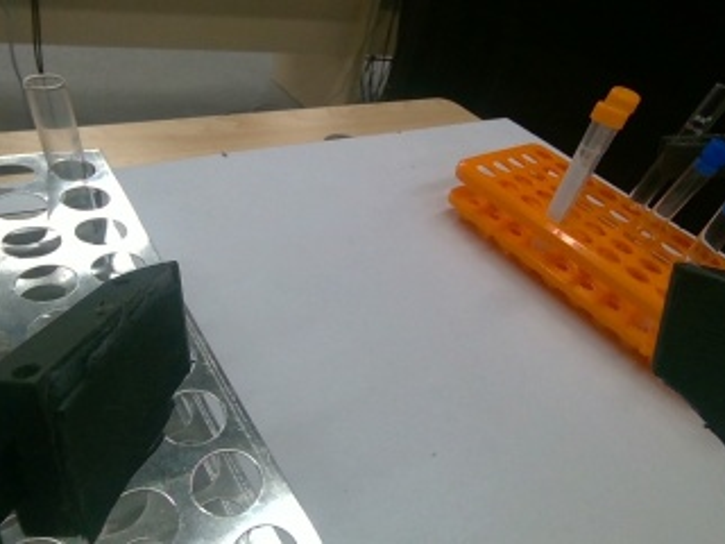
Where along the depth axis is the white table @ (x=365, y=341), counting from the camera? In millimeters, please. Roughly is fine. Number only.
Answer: 287
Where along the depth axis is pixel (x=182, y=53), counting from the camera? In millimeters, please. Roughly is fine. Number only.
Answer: 2297
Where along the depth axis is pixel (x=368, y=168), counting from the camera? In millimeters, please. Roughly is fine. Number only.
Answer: 443
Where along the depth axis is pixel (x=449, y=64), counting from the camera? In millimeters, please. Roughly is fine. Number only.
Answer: 1428
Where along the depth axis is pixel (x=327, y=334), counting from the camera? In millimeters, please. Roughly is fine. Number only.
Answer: 284
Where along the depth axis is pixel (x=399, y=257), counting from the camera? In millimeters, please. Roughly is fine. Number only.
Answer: 357
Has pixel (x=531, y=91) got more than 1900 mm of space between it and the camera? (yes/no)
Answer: no
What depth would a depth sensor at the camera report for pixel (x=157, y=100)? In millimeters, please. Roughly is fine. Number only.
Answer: 1895
